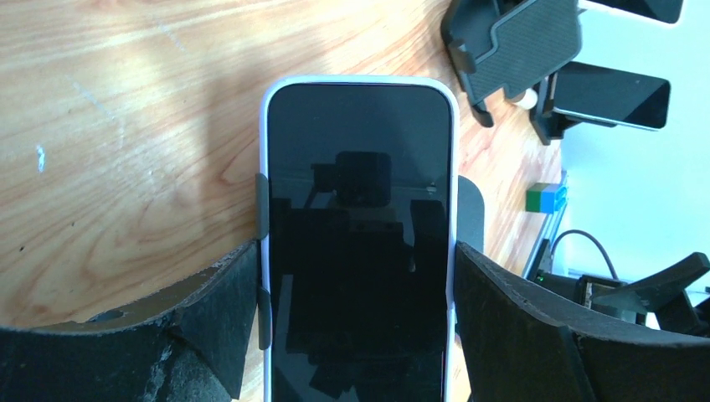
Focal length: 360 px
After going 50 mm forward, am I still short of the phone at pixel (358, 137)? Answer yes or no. no
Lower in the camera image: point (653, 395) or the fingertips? point (653, 395)
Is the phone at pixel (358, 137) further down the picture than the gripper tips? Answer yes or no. no
